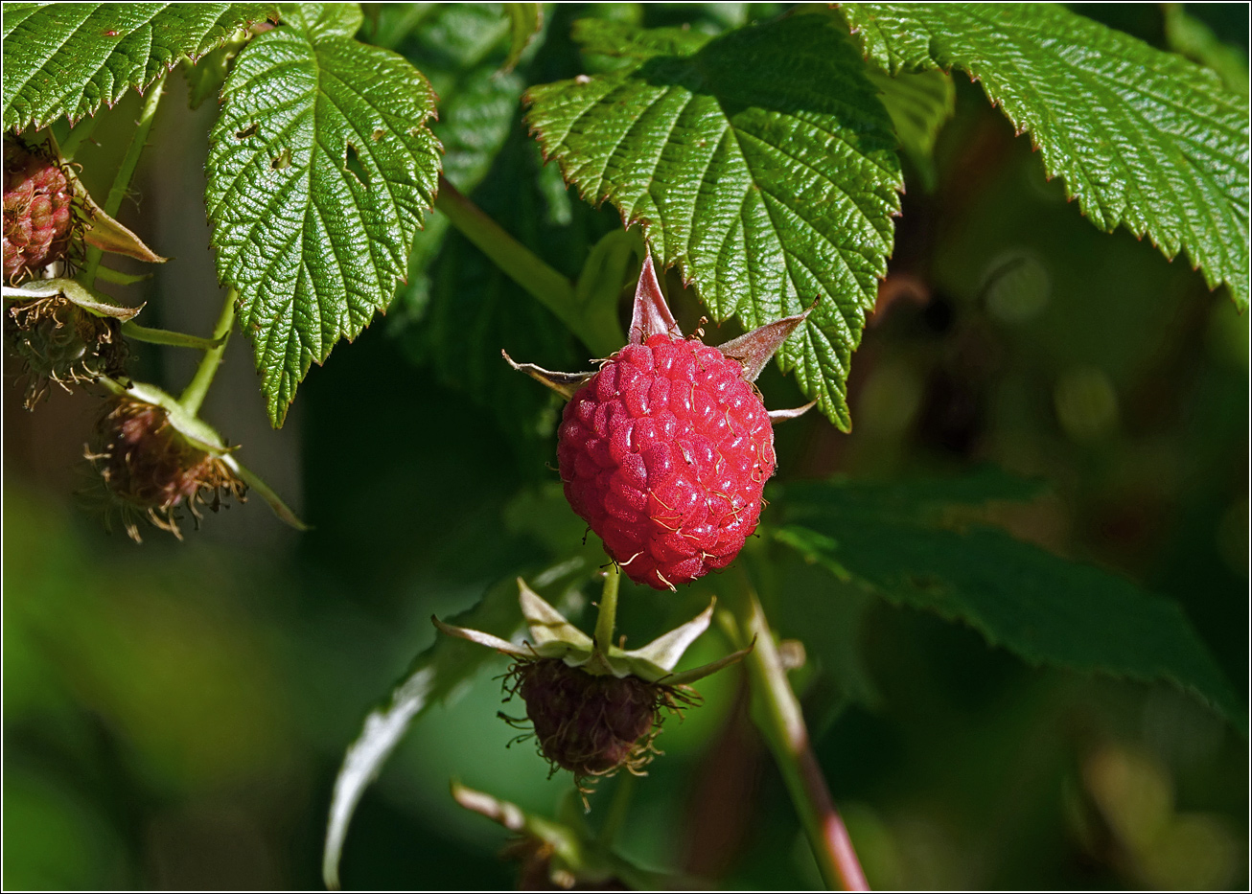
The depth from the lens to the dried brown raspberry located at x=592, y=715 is 128 millimeters.
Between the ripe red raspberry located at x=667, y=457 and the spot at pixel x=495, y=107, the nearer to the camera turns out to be the ripe red raspberry located at x=667, y=457.
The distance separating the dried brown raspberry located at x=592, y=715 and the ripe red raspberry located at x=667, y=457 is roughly 23 millimeters.
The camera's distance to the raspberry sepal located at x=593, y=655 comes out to 129 millimeters.
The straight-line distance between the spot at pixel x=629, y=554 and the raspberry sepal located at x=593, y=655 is 15 millimeters.
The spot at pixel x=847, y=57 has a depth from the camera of 133 millimeters.
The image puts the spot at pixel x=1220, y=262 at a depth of 135 millimeters.
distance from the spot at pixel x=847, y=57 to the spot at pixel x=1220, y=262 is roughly 34 millimeters
